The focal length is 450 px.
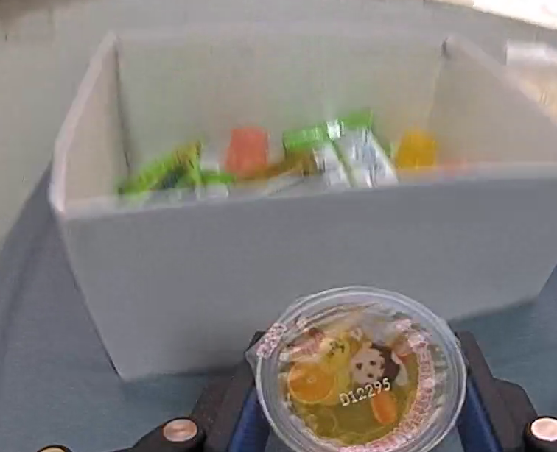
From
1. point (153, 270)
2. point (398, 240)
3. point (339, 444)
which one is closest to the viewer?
point (339, 444)

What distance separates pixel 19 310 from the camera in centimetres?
26.1

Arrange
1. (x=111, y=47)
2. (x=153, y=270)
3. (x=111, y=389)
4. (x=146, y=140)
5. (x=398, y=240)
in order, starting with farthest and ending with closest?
(x=146, y=140) → (x=111, y=47) → (x=111, y=389) → (x=398, y=240) → (x=153, y=270)

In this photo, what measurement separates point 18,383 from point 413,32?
517mm

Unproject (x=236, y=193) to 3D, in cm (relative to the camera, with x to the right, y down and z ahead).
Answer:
(-1.6, -1.2, 17.0)

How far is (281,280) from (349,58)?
22.4cm

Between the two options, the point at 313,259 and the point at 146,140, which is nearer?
the point at 313,259

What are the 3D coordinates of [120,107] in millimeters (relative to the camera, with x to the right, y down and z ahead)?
(-129, -93, 339)

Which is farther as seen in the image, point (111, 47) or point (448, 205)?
point (111, 47)

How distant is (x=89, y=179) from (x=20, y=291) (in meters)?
0.11

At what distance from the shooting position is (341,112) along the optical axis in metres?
0.38

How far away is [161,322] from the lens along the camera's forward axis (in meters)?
0.21

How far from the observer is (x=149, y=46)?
1.024ft

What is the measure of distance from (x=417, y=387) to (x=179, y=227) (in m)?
0.11

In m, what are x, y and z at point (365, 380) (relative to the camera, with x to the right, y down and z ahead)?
(0.019, 0.034, 0.095)

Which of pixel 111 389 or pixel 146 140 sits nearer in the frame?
pixel 111 389

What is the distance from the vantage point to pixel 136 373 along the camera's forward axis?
233mm

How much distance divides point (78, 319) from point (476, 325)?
0.839 feet

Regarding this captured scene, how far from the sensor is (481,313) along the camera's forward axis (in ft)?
0.91

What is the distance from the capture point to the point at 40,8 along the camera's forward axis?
0.46 m

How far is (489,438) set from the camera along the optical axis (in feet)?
0.24

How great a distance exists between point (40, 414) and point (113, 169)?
6.58 inches

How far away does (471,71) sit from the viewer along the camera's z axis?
33.4 centimetres
